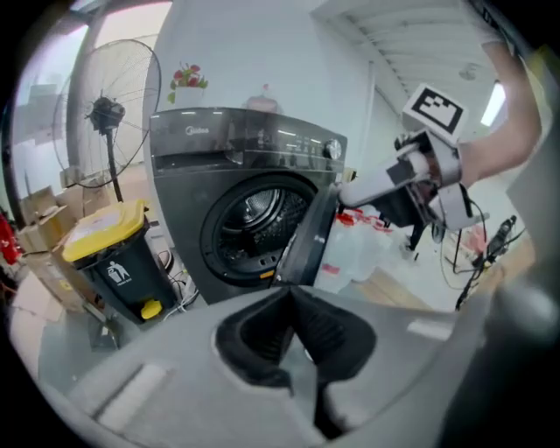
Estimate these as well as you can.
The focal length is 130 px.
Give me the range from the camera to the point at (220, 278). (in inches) 16.5
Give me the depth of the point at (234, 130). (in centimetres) 23.7
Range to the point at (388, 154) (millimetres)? 2225
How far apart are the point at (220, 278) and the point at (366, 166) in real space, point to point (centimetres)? 252.6
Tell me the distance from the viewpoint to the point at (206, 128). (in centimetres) 21.1
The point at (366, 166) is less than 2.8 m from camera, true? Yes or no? Yes
